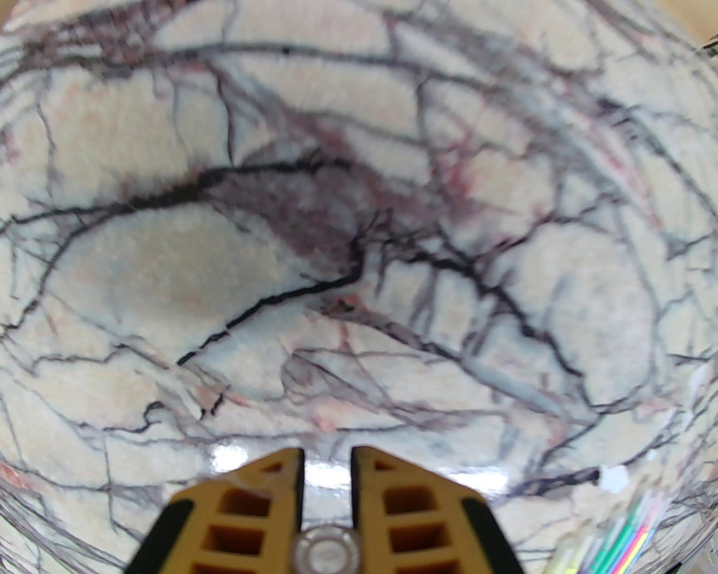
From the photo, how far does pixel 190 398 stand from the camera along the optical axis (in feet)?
0.50

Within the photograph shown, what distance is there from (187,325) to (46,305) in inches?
3.30

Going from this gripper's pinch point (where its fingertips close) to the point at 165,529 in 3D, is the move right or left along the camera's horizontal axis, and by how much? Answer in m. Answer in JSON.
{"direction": "left", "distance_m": 0.023}

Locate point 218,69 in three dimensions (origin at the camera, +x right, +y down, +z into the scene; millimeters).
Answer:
(-50, -96, 149)

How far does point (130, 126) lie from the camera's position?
0.488 ft

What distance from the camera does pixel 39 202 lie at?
148 mm

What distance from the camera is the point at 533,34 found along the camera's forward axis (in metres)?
0.15

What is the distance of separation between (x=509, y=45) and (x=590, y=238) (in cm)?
11.1

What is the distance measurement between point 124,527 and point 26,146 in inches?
8.93

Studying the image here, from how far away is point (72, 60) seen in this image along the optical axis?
0.15m

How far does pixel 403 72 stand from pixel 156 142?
0.384ft

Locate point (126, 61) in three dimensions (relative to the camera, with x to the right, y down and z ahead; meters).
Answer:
(-0.104, -0.111, 0.148)

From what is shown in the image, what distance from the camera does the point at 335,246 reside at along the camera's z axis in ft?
0.50

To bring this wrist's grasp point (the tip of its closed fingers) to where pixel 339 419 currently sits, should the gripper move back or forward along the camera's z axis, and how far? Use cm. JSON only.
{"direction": "forward", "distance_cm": 6.2}

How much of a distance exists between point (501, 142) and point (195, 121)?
14.1 cm

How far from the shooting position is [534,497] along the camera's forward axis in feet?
0.52

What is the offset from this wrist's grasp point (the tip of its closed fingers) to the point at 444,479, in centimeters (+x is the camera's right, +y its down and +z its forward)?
(3.0, -0.3, -2.5)

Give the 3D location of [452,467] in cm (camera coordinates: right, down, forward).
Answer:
(6.1, 9.3, 15.6)

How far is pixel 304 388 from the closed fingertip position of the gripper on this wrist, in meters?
0.06

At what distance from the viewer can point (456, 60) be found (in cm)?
15.2

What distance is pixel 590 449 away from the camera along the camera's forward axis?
15.8 cm

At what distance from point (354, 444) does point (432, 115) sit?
15.1cm
